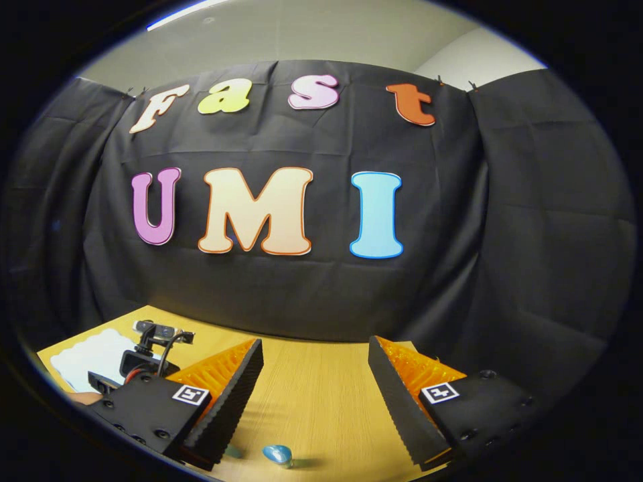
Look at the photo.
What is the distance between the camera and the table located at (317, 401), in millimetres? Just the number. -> 386
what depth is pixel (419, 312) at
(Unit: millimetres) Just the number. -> 692
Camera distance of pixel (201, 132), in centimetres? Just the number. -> 59.7
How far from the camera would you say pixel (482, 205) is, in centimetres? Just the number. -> 62.7
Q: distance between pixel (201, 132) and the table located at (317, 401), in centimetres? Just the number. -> 101.9
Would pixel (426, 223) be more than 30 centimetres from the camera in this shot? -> Yes
